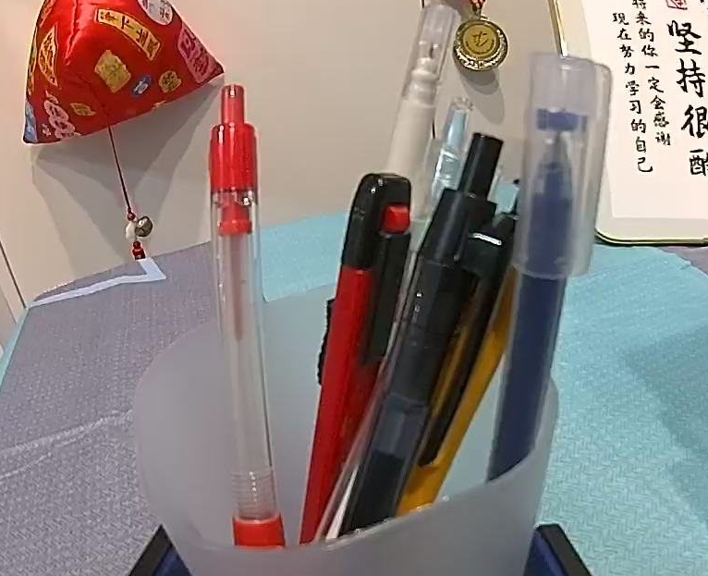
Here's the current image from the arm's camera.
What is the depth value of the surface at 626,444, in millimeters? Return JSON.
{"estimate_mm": 194}
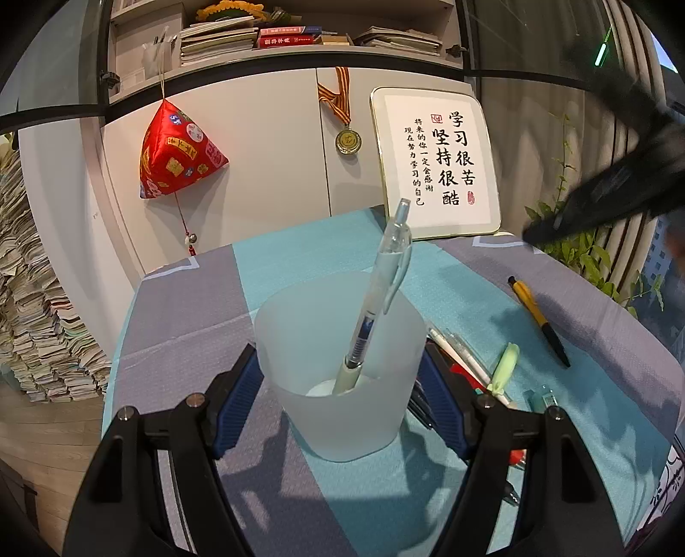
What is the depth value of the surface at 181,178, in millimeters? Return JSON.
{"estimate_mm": 391}
